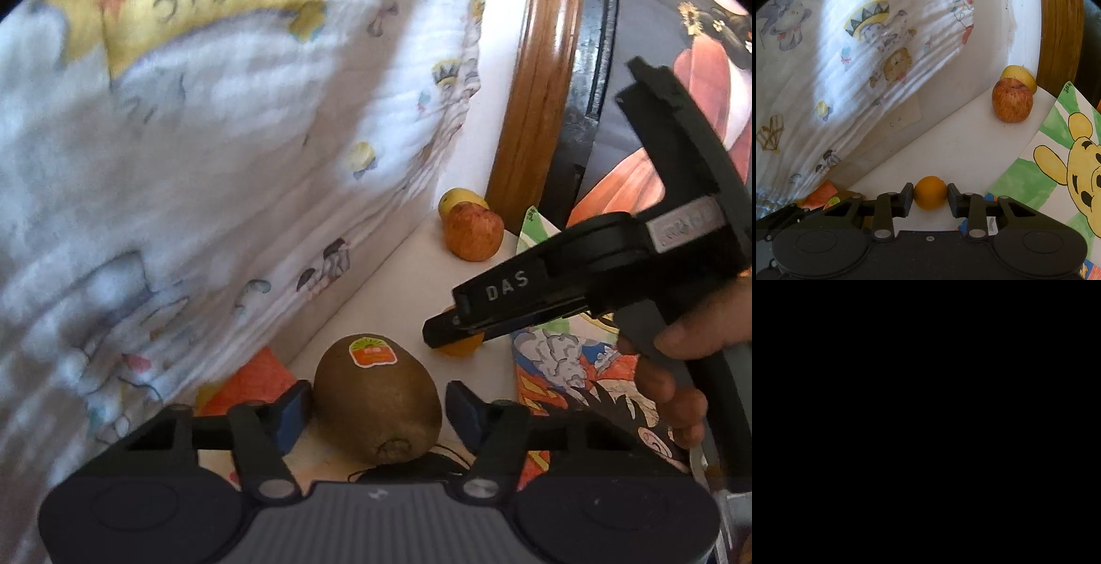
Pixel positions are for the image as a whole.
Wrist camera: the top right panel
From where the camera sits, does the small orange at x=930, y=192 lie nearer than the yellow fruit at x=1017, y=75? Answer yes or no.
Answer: yes
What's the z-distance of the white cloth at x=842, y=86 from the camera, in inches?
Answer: ~4.0in
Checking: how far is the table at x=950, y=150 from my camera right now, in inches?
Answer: ~8.0in
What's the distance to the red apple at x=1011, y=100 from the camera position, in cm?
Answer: ~18.3cm
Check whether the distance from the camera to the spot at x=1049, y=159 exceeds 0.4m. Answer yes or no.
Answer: no
